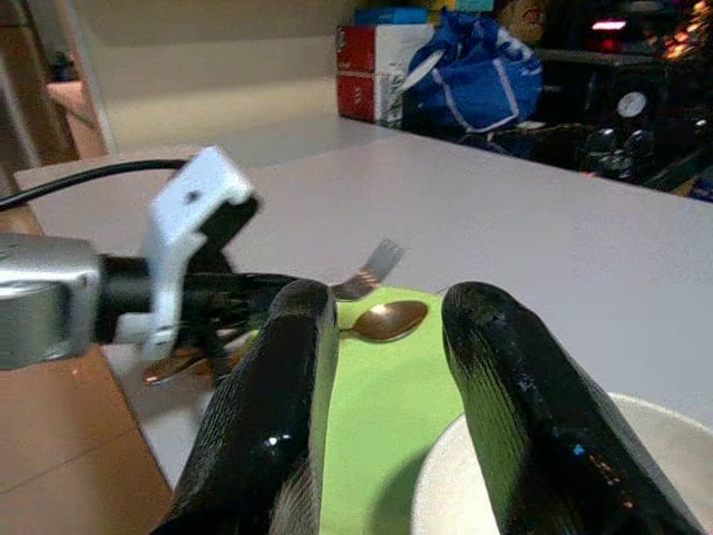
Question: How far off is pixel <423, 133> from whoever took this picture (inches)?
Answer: 40.4

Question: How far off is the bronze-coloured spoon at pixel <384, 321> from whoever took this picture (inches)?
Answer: 14.3

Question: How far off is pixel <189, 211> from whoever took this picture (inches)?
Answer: 8.6

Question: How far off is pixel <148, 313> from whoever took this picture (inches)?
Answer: 9.0

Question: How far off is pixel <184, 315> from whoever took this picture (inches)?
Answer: 9.5

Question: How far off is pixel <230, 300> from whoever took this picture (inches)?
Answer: 10.0

